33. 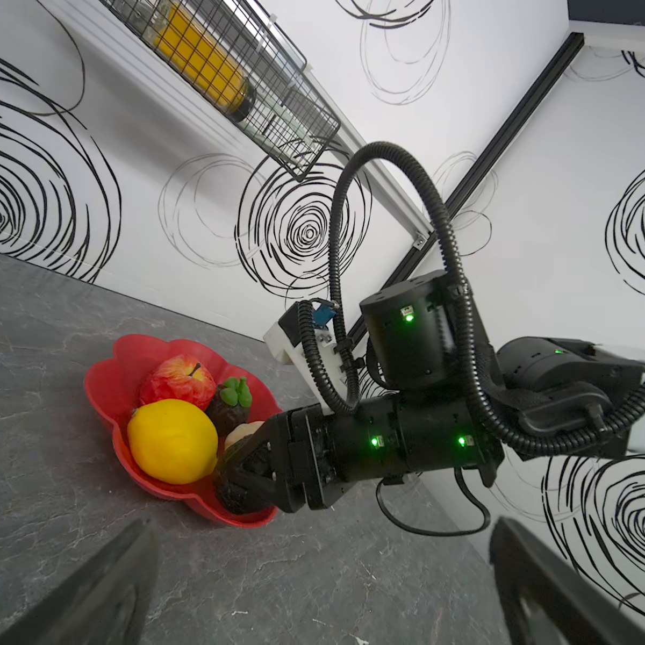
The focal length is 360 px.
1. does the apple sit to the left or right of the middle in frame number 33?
Left
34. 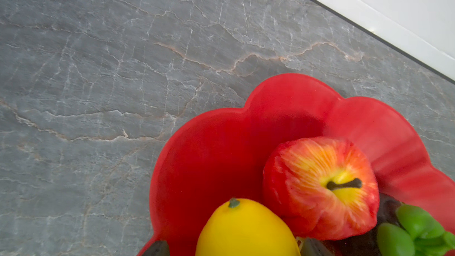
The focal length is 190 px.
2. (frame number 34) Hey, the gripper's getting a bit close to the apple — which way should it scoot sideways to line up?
Right
